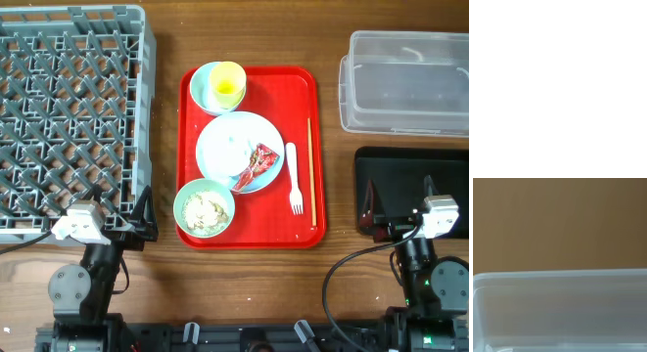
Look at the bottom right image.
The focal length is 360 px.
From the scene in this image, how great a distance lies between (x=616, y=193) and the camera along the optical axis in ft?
1.932

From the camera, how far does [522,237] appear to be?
1.936ft

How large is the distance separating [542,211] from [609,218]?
105 mm

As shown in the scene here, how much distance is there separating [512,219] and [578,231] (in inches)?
4.21

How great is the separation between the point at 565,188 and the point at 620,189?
8.2 cm

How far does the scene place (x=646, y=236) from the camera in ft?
2.034

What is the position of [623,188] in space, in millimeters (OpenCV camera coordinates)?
(88, -112, 589)

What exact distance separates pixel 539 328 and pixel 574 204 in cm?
21.4

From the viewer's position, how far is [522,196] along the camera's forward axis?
1.864 feet

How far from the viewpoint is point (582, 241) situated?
0.607 meters

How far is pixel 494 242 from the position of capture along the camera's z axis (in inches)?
23.06

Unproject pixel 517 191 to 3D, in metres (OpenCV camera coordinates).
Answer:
(-0.066, -0.111, 0.565)

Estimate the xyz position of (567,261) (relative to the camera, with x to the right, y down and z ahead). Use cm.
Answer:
(1.0, -0.5, 61.6)

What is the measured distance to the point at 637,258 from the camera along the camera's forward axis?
0.631 metres

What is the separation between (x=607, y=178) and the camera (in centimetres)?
58.0

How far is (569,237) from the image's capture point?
0.602 metres
